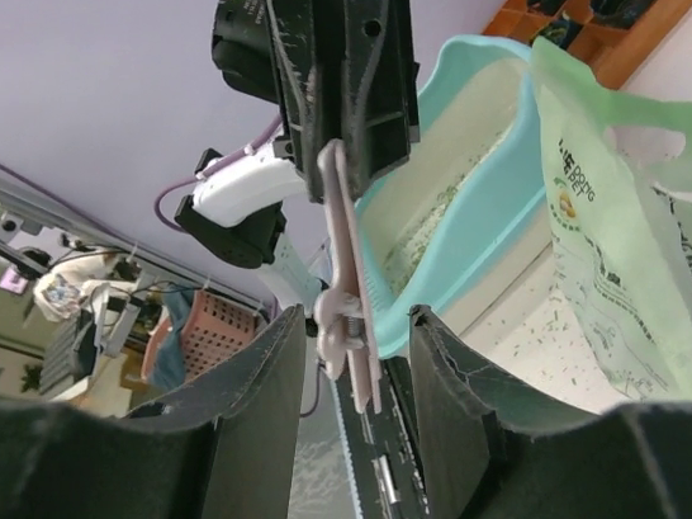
Give the distance from the end effector fingertips to the bag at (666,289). (Unit: m) Reply in plain English.

The Euclidean distance from the gripper fingertips to the bag is 0.219m.

